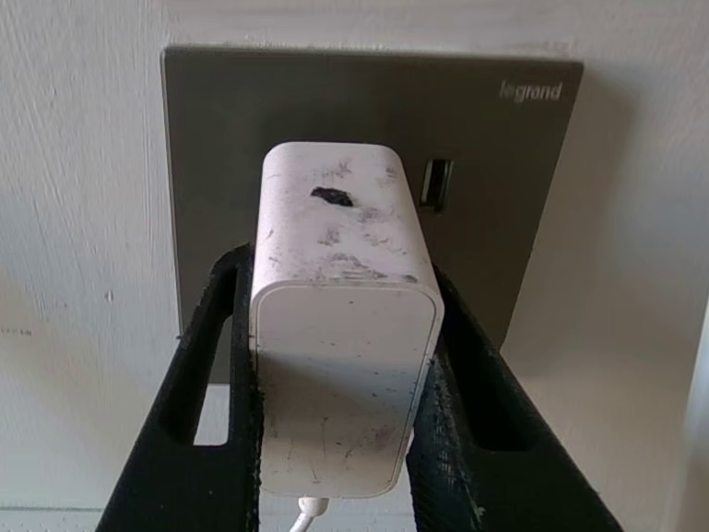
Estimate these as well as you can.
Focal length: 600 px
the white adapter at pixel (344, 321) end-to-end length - 0.071 m
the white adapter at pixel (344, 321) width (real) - 0.029 m
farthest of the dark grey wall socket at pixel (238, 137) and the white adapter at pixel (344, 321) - The dark grey wall socket
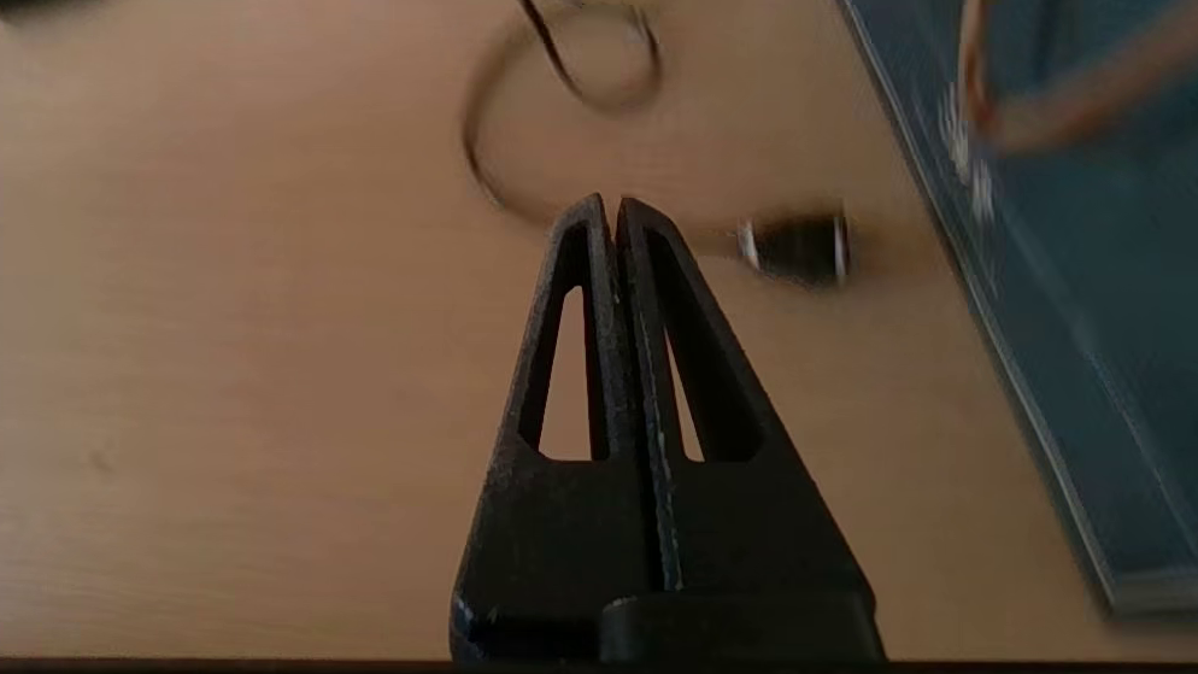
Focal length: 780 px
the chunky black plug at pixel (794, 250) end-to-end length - 0.041 m
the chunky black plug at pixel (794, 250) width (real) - 0.029 m
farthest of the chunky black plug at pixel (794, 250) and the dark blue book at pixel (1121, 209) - The chunky black plug
